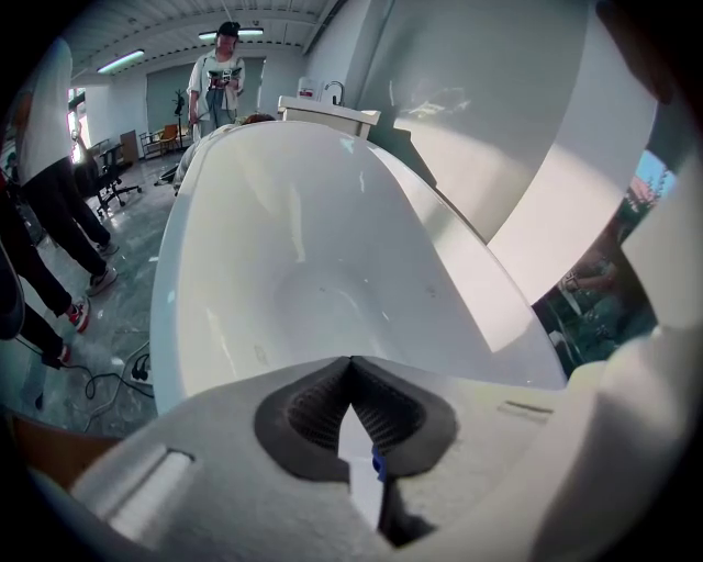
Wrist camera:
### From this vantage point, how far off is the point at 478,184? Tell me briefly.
Somewhere near 47 centimetres.

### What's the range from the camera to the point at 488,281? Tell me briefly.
Approximately 36 centimetres.

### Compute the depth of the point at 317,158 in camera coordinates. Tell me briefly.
56 centimetres from the camera.

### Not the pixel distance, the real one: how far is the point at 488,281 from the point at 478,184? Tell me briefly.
roughly 38 centimetres

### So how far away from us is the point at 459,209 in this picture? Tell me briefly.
Close to 56 centimetres.

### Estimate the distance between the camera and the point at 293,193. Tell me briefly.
About 55 centimetres from the camera.

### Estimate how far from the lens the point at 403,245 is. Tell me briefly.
Approximately 58 centimetres.

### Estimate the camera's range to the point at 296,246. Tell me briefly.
63 centimetres from the camera.

